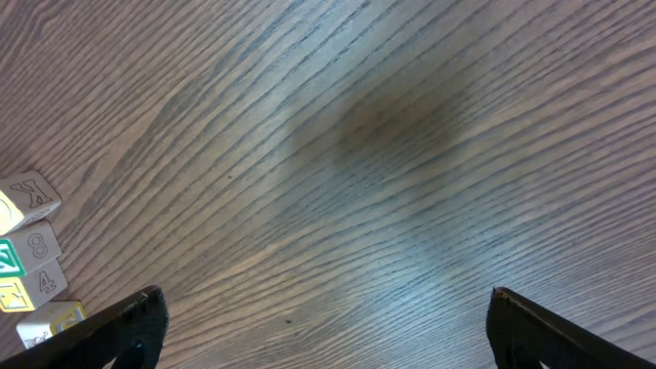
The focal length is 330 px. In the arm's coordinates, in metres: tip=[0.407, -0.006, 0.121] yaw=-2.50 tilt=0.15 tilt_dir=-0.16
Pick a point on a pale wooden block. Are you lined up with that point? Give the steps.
Pale wooden block: pixel (31, 290)
Going straight down, the gripper lands at: (346, 174)
Offset right in the picture ≈ -0.234 m
Offset up in the picture ≈ -0.092 m
Picture right, in the arm's axes = (cos(yaw), sin(yaw)) = (cos(-2.50), sin(-2.50)) = (-0.801, -0.598)
Picture up, in the arm's axes = (-sin(yaw), cos(yaw)) = (0.598, -0.801)
Move = offset right * picture right + offset up * picture up = -0.234 * (-0.801, -0.598) + (-0.092) * (0.598, -0.801) = (0.132, 0.214) m
Target = tip + move = (0.407, -0.006) + (0.132, 0.214) = (0.539, 0.208) m
Length of the move = sqrt(0.132^2 + 0.214^2) = 0.251 m
Lined up (within 0.02 m)? 0.251 >= 0.02, so no
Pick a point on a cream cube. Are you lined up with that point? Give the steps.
Cream cube: pixel (31, 199)
Going straight down, the gripper lands at: (346, 174)
Offset right in the picture ≈ -0.221 m
Offset up in the picture ≈ -0.021 m
Picture right, in the arm's axes = (cos(yaw), sin(yaw)) = (cos(-2.50), sin(-2.50)) = (-0.801, -0.598)
Picture up, in the arm's axes = (-sin(yaw), cos(yaw)) = (0.598, -0.801)
Move = offset right * picture right + offset up * picture up = -0.221 * (-0.801, -0.598) + (-0.021) * (0.598, -0.801) = (0.164, 0.149) m
Target = tip + move = (0.407, -0.006) + (0.164, 0.149) = (0.571, 0.143) m
Length of the move = sqrt(0.164^2 + 0.149^2) = 0.222 m
Lined up (within 0.02 m)? 0.222 >= 0.02, so no
